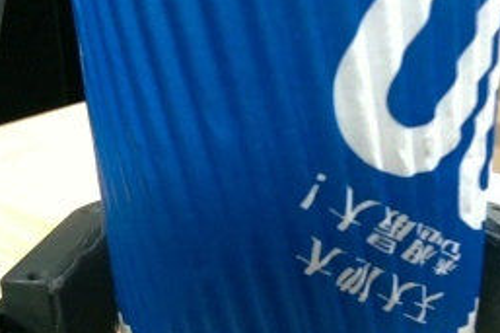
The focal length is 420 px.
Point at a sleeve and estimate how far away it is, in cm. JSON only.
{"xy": [283, 174], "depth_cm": 5.0}
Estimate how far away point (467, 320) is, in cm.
6.7
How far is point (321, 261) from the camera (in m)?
0.053
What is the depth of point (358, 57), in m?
0.046
